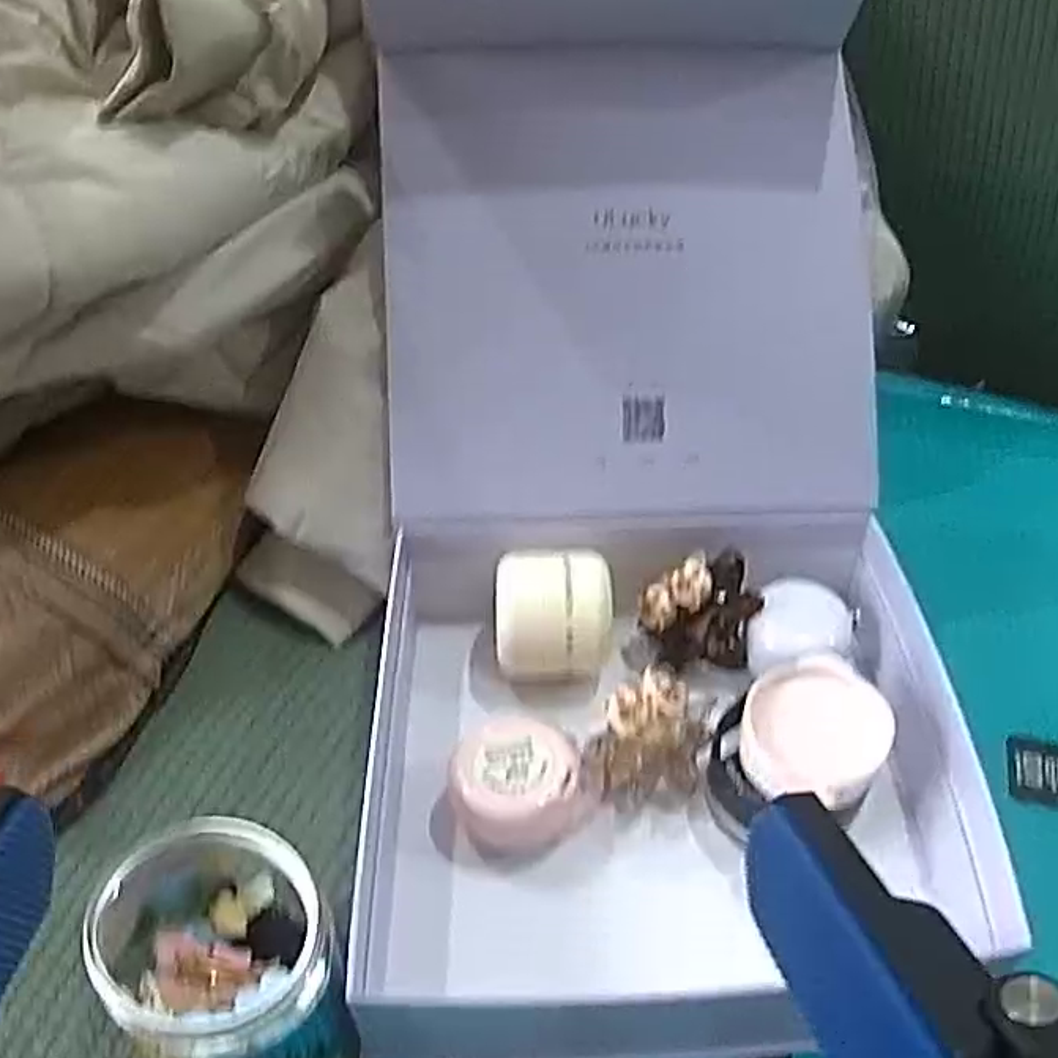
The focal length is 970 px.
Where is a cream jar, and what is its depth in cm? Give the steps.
Pixel: (554, 612)
Opposite edges: (553, 551), (553, 685)
Span in the image = 685 - 551 = 134 px
Actual span ≈ 5.5 cm
Distance from the camera = focal length * actual span / span in the image = 970 * 5.5 / 134 = 39.8 cm
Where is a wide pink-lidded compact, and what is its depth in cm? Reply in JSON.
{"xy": [814, 743], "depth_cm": 31.2}
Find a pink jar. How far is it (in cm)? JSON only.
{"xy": [514, 782], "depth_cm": 33.6}
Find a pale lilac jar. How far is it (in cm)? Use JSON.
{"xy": [806, 625], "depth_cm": 37.6}
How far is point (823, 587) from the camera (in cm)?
39.2
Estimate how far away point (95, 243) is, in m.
0.35
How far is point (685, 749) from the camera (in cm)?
35.1
